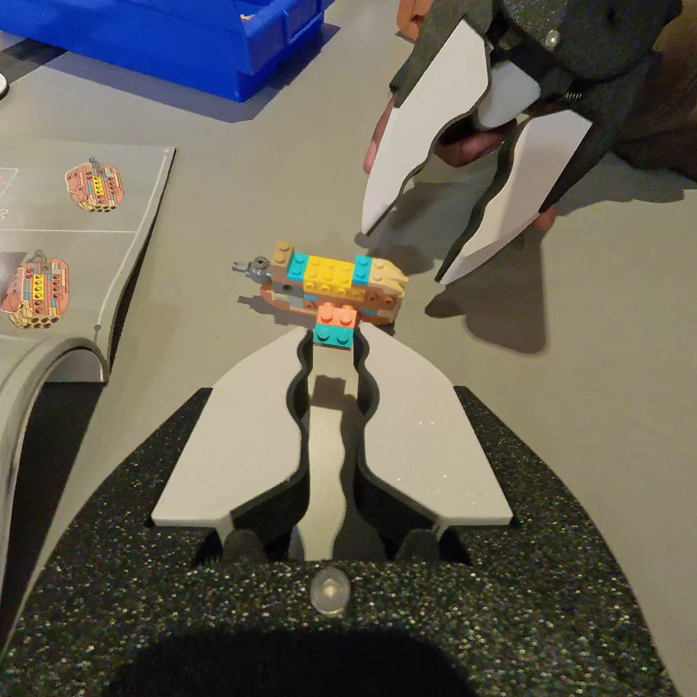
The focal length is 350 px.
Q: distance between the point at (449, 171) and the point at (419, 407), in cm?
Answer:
26cm
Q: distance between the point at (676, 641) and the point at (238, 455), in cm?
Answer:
19cm
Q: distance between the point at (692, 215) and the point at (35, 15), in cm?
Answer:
57cm
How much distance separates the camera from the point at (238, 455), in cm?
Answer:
7cm
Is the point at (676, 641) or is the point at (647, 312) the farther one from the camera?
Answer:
The point at (647, 312)
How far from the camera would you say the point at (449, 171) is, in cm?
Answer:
28cm
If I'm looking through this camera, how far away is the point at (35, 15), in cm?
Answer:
30cm
